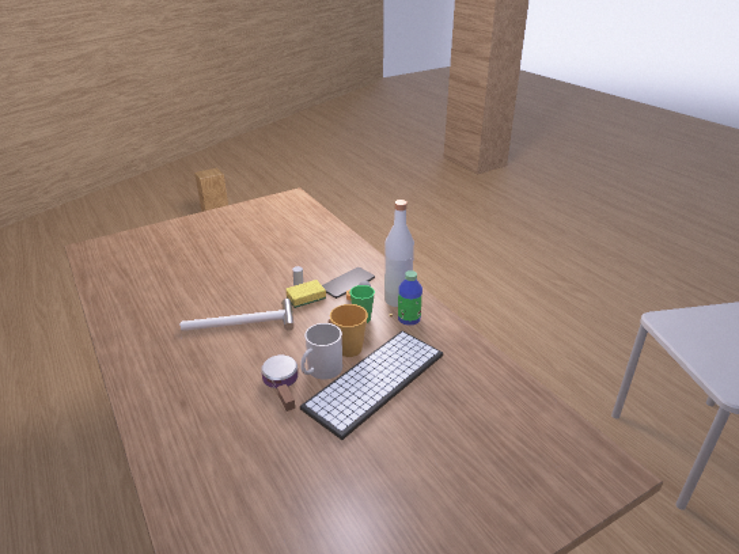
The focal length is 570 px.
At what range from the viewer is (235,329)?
1.50 metres

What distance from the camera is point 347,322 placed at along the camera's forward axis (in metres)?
1.43

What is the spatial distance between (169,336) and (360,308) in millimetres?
512

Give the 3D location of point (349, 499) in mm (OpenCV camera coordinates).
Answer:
(-38, 416, 1072)

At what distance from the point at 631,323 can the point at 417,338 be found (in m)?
1.58

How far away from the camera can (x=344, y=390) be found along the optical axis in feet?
4.22

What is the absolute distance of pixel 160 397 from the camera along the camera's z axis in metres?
1.29

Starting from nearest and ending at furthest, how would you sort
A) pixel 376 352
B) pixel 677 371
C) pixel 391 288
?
pixel 376 352
pixel 391 288
pixel 677 371

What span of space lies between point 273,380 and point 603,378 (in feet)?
5.11

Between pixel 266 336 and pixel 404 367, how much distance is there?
0.37 m

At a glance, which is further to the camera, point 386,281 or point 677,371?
point 677,371

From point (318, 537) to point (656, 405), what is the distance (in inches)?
66.00

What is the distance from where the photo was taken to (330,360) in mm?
1313

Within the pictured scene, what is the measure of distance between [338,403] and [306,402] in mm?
73

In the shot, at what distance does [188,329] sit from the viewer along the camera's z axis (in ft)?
4.86

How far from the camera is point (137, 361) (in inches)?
54.67

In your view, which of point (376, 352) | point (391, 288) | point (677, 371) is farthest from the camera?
point (677, 371)

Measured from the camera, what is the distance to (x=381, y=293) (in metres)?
1.63

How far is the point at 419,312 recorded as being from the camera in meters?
1.50

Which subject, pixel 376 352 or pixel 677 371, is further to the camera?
pixel 677 371

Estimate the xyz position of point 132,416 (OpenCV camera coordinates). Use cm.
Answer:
(-52.3, 30.7, 124.0)

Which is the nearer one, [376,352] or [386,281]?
[376,352]

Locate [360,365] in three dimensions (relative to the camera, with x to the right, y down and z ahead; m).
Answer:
(-0.022, 0.212, 1.355)
